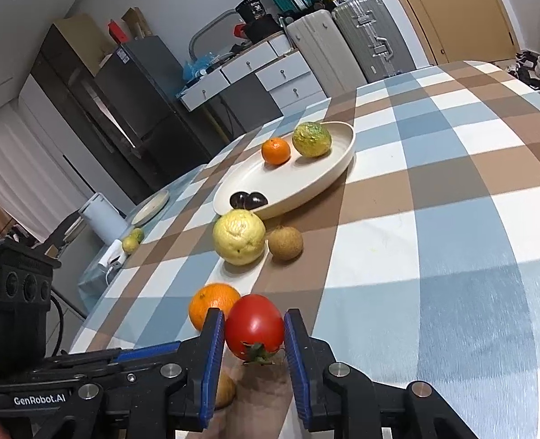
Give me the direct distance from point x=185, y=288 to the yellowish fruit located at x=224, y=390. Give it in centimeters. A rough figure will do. 16
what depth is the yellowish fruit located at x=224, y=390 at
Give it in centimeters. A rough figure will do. 14
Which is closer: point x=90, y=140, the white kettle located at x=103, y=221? white kettle located at x=103, y=221
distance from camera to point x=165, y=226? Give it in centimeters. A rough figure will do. 49
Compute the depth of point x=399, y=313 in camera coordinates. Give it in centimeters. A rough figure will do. 14
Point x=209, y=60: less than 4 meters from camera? yes
